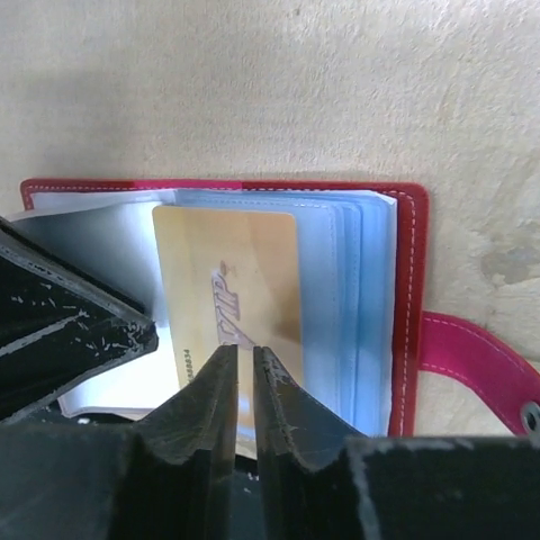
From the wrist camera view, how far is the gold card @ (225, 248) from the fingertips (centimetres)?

About 4.0 centimetres

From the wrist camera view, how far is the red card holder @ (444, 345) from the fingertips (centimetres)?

About 6.4 centimetres

